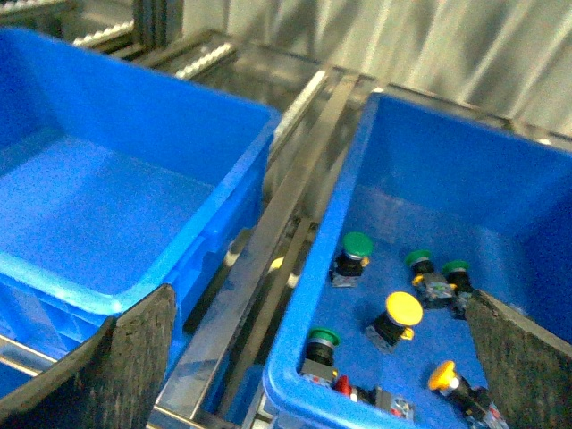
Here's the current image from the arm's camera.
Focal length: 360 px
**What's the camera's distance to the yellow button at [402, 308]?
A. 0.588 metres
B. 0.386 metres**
B. 0.386 metres

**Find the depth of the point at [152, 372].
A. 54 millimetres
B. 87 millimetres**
B. 87 millimetres

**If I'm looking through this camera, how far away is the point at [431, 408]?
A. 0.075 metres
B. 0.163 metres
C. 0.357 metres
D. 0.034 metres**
C. 0.357 metres

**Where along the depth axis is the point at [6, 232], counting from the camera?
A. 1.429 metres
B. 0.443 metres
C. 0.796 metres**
B. 0.443 metres

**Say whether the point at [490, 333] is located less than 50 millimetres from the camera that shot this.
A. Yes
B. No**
B. No

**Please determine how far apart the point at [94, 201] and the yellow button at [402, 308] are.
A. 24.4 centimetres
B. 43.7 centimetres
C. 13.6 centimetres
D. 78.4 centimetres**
B. 43.7 centimetres

